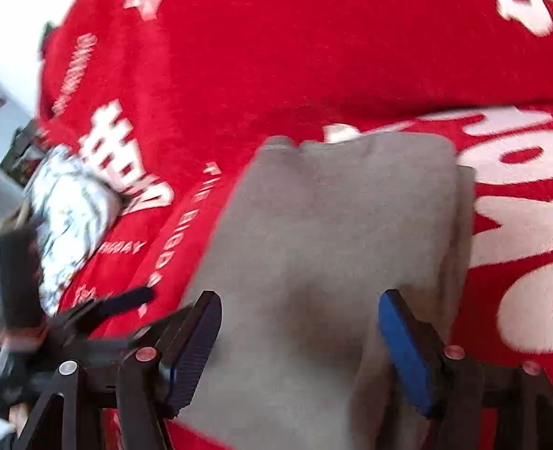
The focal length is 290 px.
Which lies at a shorter distance from the camera: the crumpled white patterned cloth at [67, 212] or the sofa cover at [353, 19]?

the sofa cover

Which lies at a shorter distance from the camera: the spot at [296, 316] or the spot at [190, 365]?

the spot at [190, 365]

Which lies at a shorter distance from the camera: the spot at [432, 231] or the spot at [194, 225]?

the spot at [432, 231]

